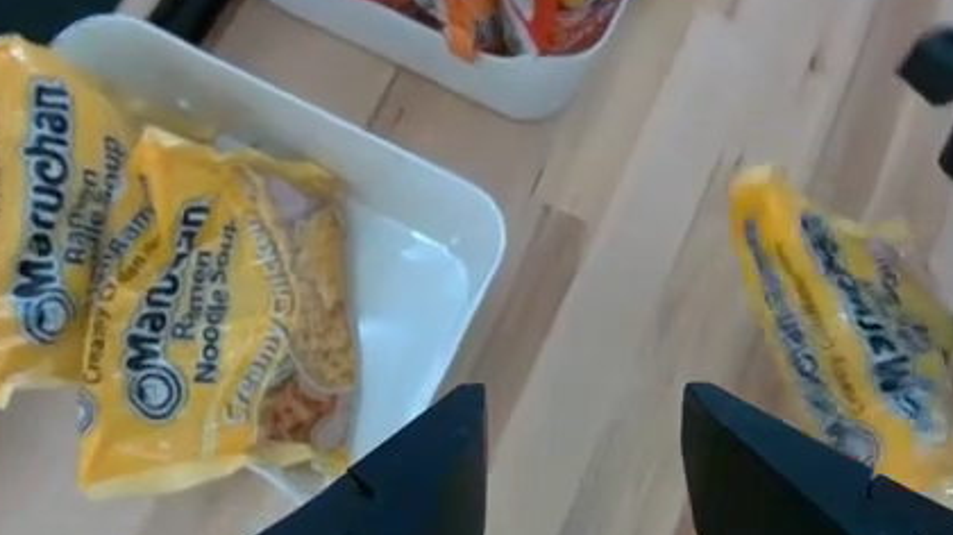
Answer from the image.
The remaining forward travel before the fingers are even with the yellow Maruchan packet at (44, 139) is 16 cm.
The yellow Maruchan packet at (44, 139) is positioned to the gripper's left.
